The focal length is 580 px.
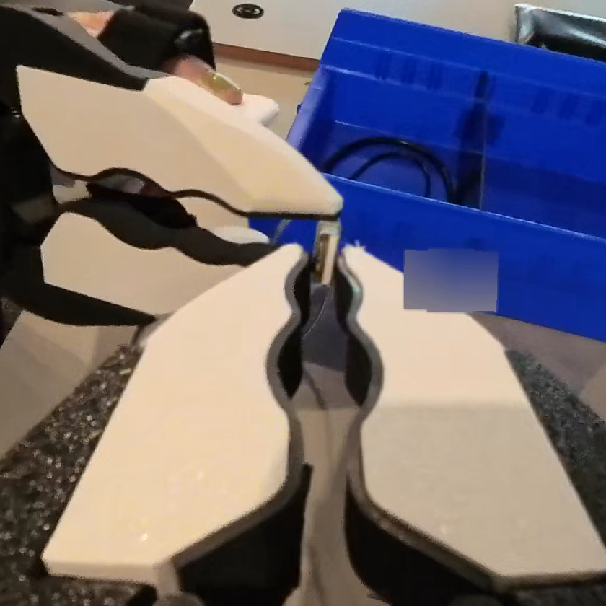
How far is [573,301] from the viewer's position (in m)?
0.385

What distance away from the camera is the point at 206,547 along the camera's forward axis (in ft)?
0.217

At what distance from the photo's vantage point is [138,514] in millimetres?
70

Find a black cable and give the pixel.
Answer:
(387, 161)

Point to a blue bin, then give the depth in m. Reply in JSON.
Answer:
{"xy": [568, 270], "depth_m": 0.360}

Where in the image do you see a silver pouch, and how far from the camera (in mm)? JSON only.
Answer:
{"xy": [590, 37], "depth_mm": 633}

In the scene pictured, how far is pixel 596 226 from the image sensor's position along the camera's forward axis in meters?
0.487

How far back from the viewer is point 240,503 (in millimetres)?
71

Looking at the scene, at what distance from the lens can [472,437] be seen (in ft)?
0.260

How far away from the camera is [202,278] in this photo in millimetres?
162

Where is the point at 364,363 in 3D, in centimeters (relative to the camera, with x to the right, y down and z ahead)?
(1.0, 1.0, 9.7)

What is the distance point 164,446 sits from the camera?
0.258 feet

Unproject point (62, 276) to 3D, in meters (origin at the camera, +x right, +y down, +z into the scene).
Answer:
(-0.075, -0.008, 0.186)
